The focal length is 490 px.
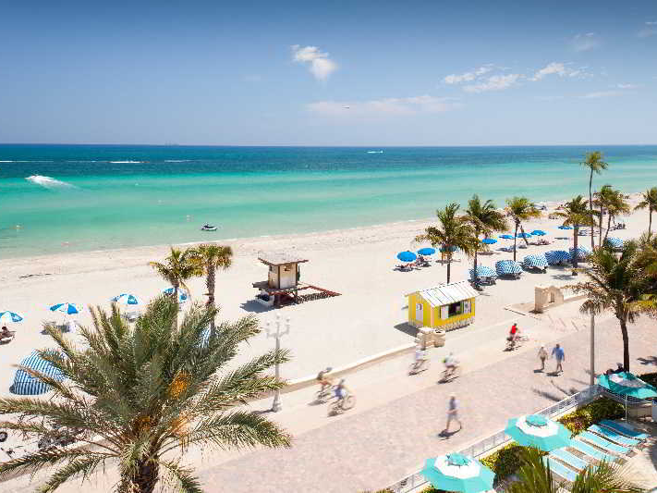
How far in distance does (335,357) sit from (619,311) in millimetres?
9924

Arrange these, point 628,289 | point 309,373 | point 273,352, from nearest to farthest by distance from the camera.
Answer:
1. point 273,352
2. point 628,289
3. point 309,373

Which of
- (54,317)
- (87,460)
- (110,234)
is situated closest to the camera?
(87,460)

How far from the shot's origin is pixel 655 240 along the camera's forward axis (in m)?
16.0

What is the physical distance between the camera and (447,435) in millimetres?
12715

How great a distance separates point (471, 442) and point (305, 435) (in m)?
4.32

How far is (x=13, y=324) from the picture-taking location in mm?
23691

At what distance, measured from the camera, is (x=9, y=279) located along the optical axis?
3301 centimetres

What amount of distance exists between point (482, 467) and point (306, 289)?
19394 millimetres

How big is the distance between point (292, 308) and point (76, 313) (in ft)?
33.0

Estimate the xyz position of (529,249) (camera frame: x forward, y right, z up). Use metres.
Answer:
(41.84, 17.45, -0.24)

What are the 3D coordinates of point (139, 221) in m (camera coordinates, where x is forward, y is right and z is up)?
(56.59, -21.56, 2.85)

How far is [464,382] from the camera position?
15.9 m

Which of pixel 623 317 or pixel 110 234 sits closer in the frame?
pixel 623 317

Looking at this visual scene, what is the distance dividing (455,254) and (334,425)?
2736cm

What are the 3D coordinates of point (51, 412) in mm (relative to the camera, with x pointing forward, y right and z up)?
(8018, -4472, -2671)

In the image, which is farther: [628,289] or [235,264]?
[235,264]

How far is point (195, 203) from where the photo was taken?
73.0 meters

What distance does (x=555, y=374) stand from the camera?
645 inches

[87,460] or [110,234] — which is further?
[110,234]

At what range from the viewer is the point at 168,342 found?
29.9 ft

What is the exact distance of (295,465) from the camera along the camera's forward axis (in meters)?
11.6

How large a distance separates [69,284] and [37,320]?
7132 millimetres
